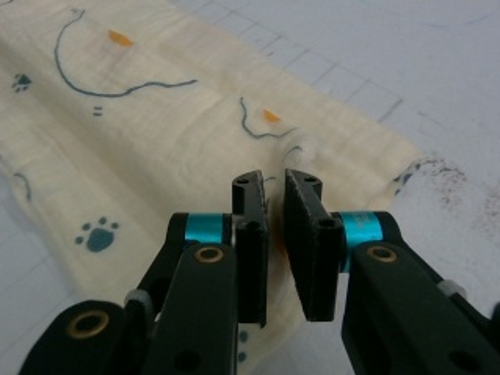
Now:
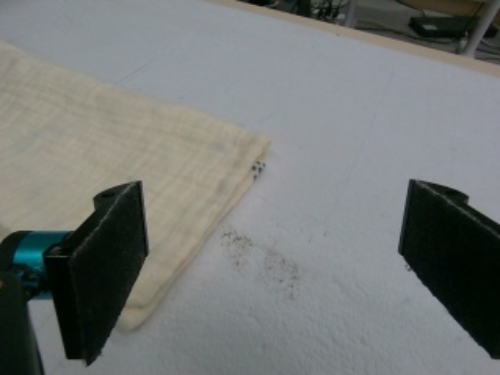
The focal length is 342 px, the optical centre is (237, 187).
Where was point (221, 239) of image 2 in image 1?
[423, 166]
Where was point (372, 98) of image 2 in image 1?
out of view
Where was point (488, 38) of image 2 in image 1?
out of view
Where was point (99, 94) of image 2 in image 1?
out of view
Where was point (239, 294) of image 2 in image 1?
[451, 239]
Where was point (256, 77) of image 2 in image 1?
out of view
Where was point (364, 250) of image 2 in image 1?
out of view
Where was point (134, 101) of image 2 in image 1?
out of view
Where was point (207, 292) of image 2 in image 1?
[407, 229]
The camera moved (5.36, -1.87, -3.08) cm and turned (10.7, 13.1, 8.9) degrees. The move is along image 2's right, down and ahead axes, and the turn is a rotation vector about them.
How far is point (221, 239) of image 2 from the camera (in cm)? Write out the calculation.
In image 1: (423, 166)
Lens distortion: small
Corrected for the turn = (423, 166) rotated by (-10.7, -13.1, -8.9) degrees = (331, 209)
Parallax in x = 331 - 221 = 110 px
Pixels from centre = 331 - 237 = 94 px
Depth = (focal length × move right - pixels from centre × move ahead) / parallax = (342 × 5.36 - 94 × (-3.08)) / 110 = (1833.12 - (-289.52)) / 110 = 2122.64 / 110 = 19.3 cm
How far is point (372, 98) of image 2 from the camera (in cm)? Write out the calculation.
In image 1: out of view, so can't triangulate
Depth ≈ 29.1 cm
